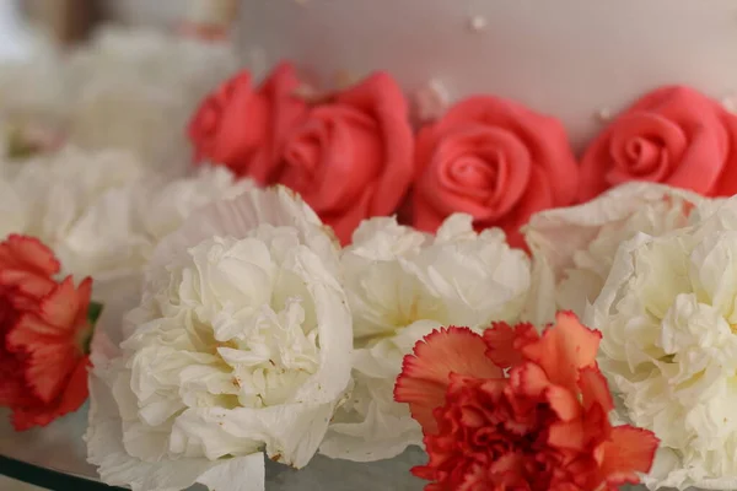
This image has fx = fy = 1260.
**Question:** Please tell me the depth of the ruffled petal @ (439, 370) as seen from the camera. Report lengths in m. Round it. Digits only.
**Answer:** 0.28

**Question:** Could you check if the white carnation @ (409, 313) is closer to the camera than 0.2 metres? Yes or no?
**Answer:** no

